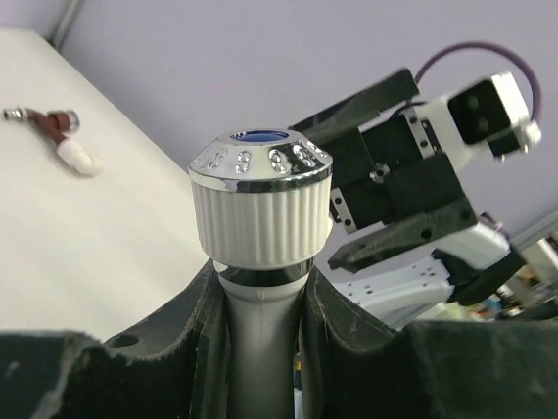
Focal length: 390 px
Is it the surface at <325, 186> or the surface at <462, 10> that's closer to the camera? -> The surface at <325, 186> sits closer.
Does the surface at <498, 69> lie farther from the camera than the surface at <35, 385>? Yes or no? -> Yes.
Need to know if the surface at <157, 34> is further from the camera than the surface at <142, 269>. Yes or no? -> Yes.
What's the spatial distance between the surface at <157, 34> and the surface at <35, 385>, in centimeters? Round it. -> Best guess: 90 centimeters.
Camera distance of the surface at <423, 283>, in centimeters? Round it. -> Roughly 58 centimeters from the viewpoint.
